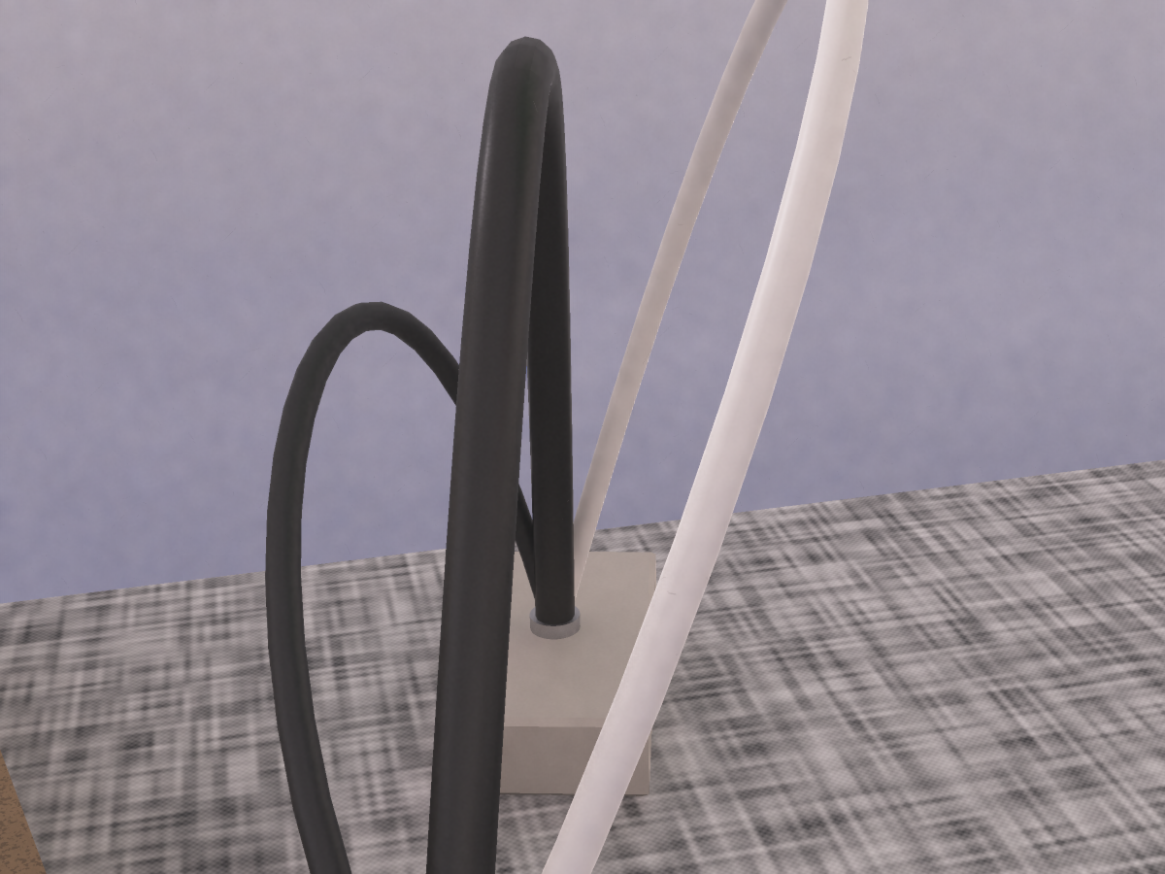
* **point (310, 752)-to-point (153, 16) depth gap:** 19.8 in
* **camera-to-point (553, 864) distance:** 11.0 in
* **closer to viewer point (542, 778) vs point (959, 234):** point (542, 778)
* **point (629, 773)-to-point (135, 500) depth gap:** 25.3 in
* **d(point (629, 773), point (135, 500)):** 27.4 in
